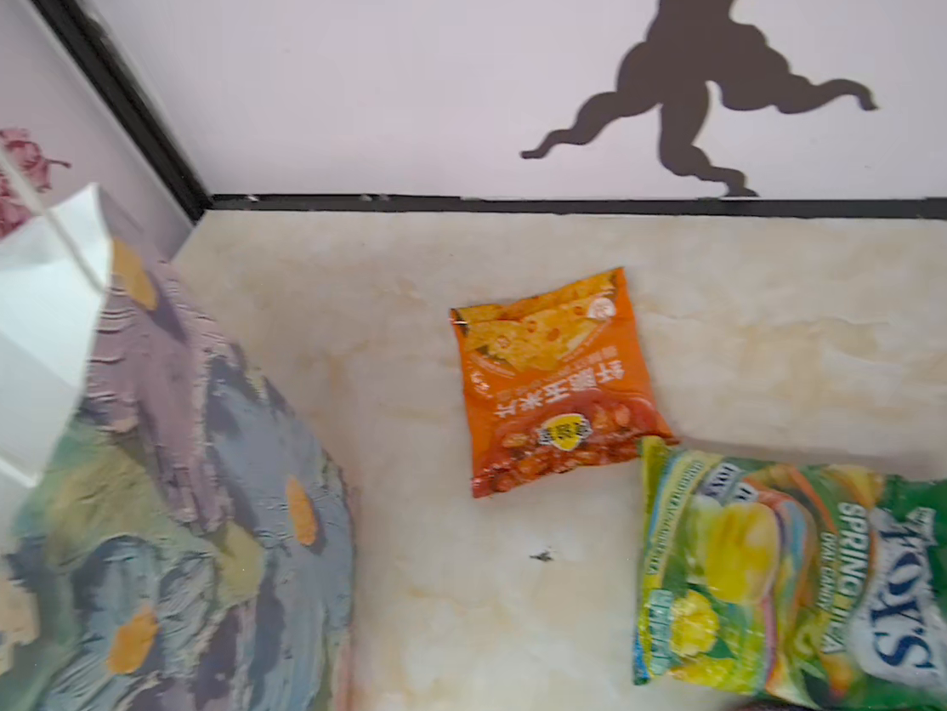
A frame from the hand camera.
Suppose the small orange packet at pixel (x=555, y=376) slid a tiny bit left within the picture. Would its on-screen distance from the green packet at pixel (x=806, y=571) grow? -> yes
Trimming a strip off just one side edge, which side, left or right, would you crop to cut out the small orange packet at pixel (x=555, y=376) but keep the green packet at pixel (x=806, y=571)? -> left
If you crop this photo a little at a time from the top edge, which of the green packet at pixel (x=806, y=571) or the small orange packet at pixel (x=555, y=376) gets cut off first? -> the small orange packet
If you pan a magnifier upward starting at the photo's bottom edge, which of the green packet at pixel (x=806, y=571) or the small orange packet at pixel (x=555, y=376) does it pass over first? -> the green packet
